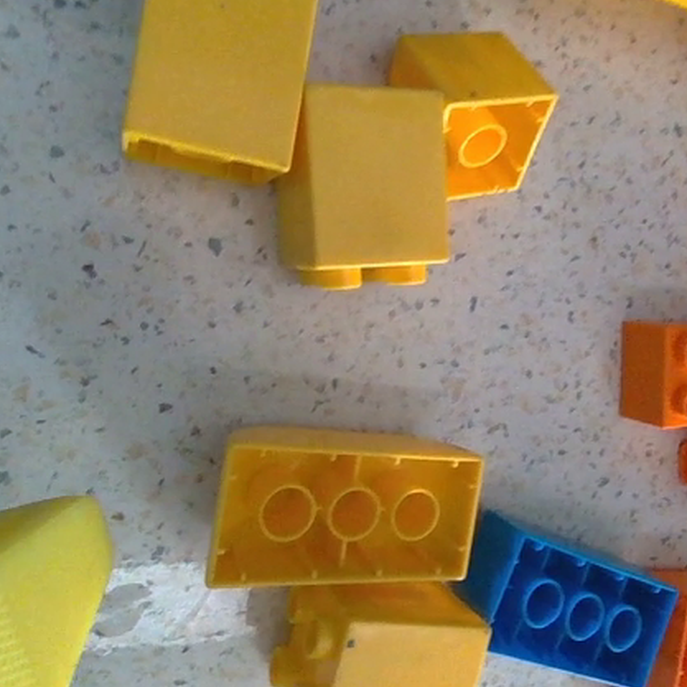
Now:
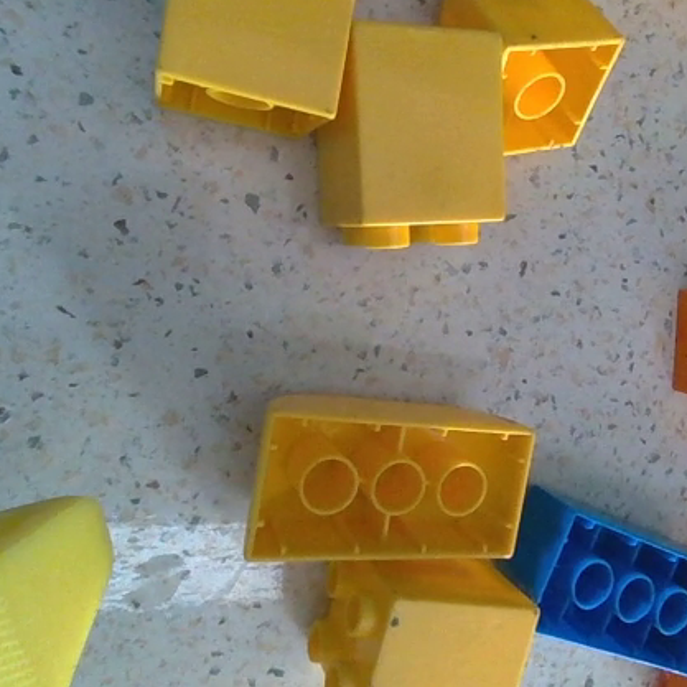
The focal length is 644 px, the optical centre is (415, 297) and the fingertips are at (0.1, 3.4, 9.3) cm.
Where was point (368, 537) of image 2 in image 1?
[325, 563]
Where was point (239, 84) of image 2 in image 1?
[201, 140]
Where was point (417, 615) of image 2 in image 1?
[373, 636]
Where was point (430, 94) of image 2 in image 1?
[378, 148]
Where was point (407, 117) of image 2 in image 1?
[357, 169]
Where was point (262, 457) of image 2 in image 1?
[223, 486]
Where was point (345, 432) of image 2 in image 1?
[302, 462]
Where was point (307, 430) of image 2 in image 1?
[266, 461]
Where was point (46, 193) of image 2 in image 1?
[18, 240]
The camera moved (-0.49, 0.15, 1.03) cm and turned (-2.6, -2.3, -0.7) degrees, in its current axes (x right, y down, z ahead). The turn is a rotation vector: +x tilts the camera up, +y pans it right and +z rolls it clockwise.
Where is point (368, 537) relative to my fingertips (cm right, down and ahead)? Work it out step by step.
Match in image 1: (325, 563)
Lens distortion: small
With the camera's turn undone = (325, 563) rotated by (2.6, 2.3, 0.7) degrees = (350, 527)
Parallax in x = 350 − 368 = -18 px
Pixels from centre = 350 − 415 = -65 px
Depth = (focal length × move right − pixels from centre × move ahead) / parallax = (644 × (-0.49) − (-65) × 1.03) / (-18) = (-315.56 − (-66.95)) / (-18) = -248.61 / (-18) = 13.8 cm
Right of the camera = (x − centre x) × depth / focal length = (368 − 415) × 13.8 / 644 = -1.0 cm
Down from the camera = (y − centre y) × depth / focal length = (537 − 297) × 13.8 / 644 = 5.1 cm
From the fingertips = (right, down, depth) − fingertips = (-1.0, 5.1, 13.8) − (0.1, 3.4, 9.3) = (-1.1, 1.7, 4.5) cm
Would closing now pinch that exact spot? no
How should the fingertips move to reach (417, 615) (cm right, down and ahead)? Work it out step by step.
Match in image 1: (373, 636)
Lens distortion: small
With the camera's turn undone = (373, 636) rotated by (2.6, 2.3, 0.7) degrees = (396, 599)
Parallax in x = 396 − 417 = -21 px
Pixels from centre = 396 − 415 = -19 px
Depth = (focal length × move right − pixels from centre × move ahead) / parallax = (644 × (-0.49) − (-19) × 1.03) / (-21) = (-315.56 − (-19.57)) / (-21) = -295.99 / (-21) = 14.1 cm
Right of the camera = (x − centre x) × depth / focal length = (417 − 415) × 14.1 / 644 = 0.0 cm
Down from the camera = (y − centre y) × depth / focal length = (615 − 297) × 14.1 / 644 = 7.0 cm
From the fingertips = (right, down, depth) − fingertips = (0.0, 7.0, 14.1) − (0.1, 3.4, 9.3) = (-0.1, 3.6, 4.8) cm
Would closing now pinch that exact spot? no
